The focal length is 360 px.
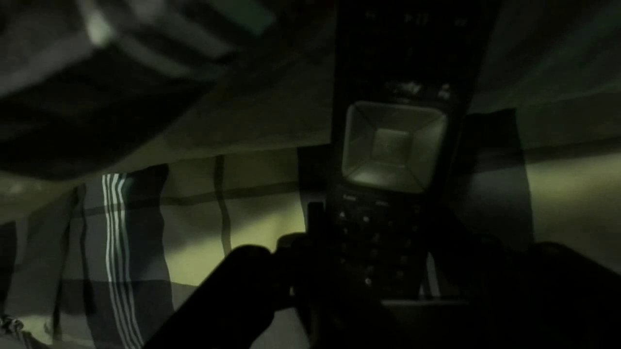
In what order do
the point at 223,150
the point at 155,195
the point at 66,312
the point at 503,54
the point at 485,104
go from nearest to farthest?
the point at 503,54, the point at 485,104, the point at 223,150, the point at 155,195, the point at 66,312

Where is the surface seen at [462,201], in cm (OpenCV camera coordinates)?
(9.6, 1.6, 22.9)

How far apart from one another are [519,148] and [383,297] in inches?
5.03

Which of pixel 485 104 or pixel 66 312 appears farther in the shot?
pixel 66 312

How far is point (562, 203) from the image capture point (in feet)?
0.661

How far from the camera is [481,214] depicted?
0.223 meters

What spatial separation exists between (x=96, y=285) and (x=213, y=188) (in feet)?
0.637

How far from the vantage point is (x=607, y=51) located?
14.7 cm

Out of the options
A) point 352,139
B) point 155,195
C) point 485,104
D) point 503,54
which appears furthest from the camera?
point 155,195

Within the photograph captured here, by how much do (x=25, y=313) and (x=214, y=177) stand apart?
12.09 inches

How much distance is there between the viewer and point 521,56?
0.155 m

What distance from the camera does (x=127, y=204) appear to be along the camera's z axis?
0.359 m

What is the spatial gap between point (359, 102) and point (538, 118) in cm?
14.5

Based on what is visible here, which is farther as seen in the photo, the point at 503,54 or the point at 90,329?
the point at 90,329

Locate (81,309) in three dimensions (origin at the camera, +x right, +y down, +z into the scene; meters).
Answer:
(-0.256, 0.147, 0.395)

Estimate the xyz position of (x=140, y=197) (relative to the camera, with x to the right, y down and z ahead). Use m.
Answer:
(-0.168, 0.021, 0.350)

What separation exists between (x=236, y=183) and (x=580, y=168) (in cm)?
23.4

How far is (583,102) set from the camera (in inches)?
7.74

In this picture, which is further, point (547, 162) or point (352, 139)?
point (547, 162)

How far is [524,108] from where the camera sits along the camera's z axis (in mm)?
212

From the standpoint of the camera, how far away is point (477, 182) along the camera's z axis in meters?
0.225

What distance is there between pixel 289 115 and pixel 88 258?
32.2cm

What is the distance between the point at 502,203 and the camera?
0.714ft
